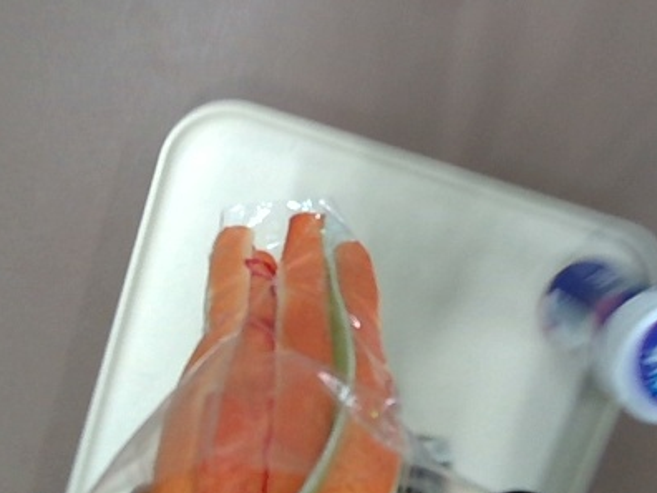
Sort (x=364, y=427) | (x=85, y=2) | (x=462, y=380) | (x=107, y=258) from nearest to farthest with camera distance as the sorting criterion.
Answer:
(x=364, y=427)
(x=85, y=2)
(x=107, y=258)
(x=462, y=380)

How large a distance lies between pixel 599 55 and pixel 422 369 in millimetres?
182

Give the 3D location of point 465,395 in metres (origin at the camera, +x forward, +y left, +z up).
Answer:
(0.342, -0.073, -0.080)

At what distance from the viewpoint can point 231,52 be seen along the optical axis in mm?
298

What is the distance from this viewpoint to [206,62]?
29.8cm

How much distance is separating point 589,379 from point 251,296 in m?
0.259

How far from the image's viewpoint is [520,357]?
340mm

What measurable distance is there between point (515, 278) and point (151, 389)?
19.3 centimetres

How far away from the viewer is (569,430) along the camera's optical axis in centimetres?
35.1

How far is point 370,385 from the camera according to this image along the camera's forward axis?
0.128 m

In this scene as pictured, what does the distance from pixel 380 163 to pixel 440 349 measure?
0.103 meters

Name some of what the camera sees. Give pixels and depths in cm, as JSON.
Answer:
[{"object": "tray", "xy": [463, 276], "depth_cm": 32.8}, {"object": "sandwich", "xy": [289, 409], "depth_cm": 11.3}]

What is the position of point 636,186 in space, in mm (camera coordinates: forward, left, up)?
(327, -160, 31)

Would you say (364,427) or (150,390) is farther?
(150,390)

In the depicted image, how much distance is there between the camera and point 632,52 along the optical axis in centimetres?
31.2

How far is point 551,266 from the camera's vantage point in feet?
1.081

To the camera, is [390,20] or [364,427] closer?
[364,427]

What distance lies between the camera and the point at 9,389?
0.324 metres
